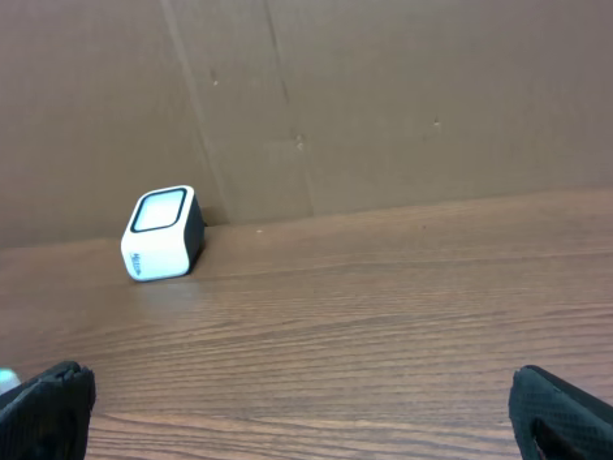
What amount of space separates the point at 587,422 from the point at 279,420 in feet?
0.930

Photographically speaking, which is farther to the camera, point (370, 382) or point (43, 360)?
point (43, 360)

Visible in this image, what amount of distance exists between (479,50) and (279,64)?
0.844 feet

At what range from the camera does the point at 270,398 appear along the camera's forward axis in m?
0.343

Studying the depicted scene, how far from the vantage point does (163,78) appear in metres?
0.620

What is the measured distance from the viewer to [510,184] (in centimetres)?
58.1

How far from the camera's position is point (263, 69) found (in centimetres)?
58.2

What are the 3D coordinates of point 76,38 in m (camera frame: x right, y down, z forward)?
(-0.341, -0.283, 0.623)

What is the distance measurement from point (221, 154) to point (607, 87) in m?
0.521

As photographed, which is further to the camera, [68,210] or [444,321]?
[68,210]

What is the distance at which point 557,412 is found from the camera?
7.8 centimetres

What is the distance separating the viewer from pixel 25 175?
2.539 feet

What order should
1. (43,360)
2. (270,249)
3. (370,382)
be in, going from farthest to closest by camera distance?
(270,249) → (43,360) → (370,382)

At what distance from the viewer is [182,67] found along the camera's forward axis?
604 millimetres

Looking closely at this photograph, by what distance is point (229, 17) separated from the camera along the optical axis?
55.9 centimetres

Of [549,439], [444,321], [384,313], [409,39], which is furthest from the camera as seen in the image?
[409,39]

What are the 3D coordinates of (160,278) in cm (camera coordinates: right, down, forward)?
(-19.7, 6.5, 57.1)

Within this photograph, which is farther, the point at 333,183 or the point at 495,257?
the point at 333,183

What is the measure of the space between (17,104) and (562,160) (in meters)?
0.846

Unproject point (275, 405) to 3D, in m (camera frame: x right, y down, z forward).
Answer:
(-0.025, 0.140, 0.335)

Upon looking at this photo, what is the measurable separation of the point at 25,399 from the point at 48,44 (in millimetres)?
731

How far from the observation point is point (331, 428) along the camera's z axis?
30.6 centimetres

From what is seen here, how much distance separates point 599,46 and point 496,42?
11.4 cm
